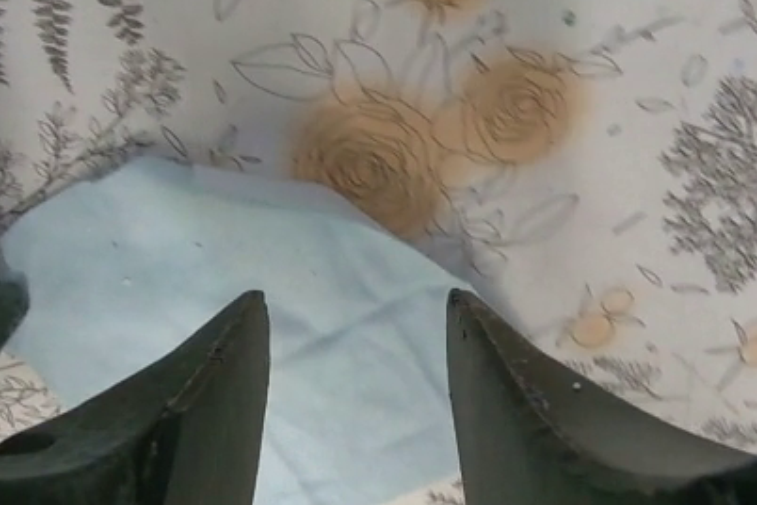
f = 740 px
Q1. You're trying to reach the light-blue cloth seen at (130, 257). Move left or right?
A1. Left

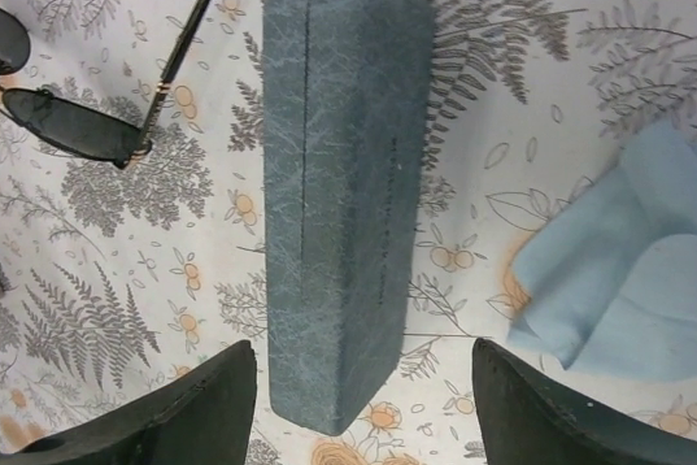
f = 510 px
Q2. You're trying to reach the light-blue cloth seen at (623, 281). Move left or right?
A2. Right

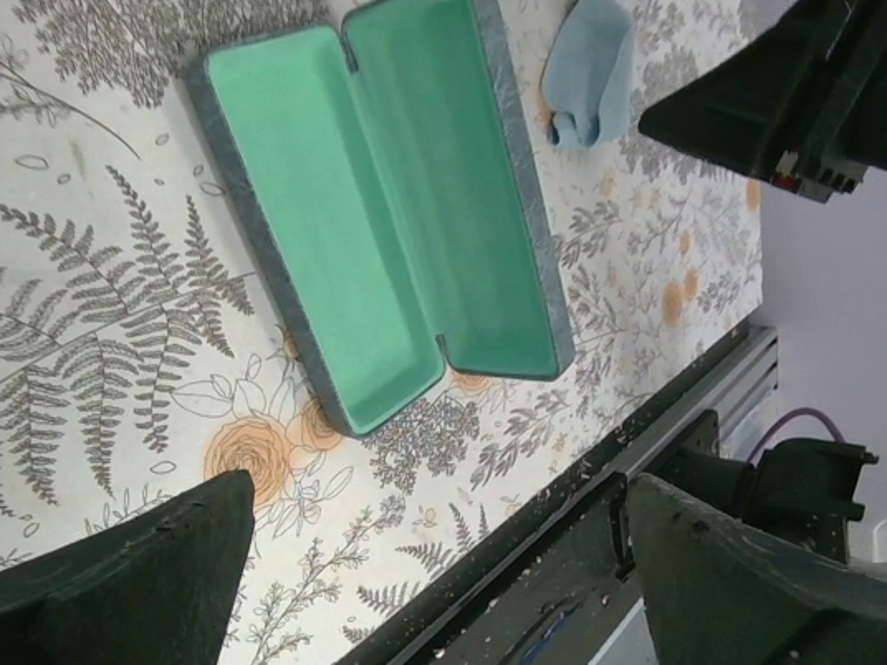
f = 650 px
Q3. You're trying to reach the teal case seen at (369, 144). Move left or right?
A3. Left

